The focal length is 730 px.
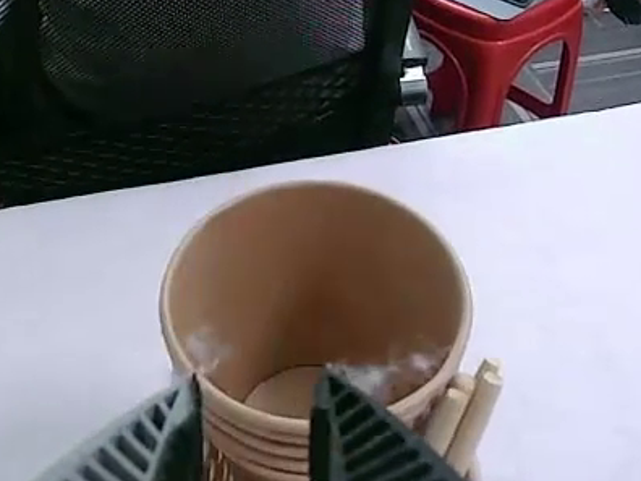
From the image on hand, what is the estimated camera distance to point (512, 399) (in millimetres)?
362

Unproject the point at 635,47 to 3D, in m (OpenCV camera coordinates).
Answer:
(0.739, -0.455, 1.833)

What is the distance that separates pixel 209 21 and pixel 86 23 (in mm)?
107

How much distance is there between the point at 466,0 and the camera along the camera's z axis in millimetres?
1291

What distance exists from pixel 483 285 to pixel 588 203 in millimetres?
90

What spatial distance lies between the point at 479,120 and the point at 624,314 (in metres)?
1.046

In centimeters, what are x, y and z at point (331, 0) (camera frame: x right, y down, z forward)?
(0.9, -21.2, 65.9)

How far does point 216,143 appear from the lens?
745 mm

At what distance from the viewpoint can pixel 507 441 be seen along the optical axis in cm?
34.7

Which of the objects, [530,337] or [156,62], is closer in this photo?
[530,337]

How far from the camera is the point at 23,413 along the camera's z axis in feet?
1.204

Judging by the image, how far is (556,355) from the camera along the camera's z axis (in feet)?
1.241

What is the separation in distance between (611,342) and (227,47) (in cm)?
43.6

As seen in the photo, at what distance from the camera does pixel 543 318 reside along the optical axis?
0.394m

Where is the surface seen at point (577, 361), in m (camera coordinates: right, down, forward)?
(0.125, 0.060, 0.375)

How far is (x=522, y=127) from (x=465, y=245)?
0.115 m

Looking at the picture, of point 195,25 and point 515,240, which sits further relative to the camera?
point 195,25

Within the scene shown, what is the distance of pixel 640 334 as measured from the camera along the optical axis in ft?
1.260

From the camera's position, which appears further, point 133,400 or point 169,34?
point 169,34

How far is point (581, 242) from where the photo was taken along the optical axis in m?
0.428

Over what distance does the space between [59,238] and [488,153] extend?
0.920 ft
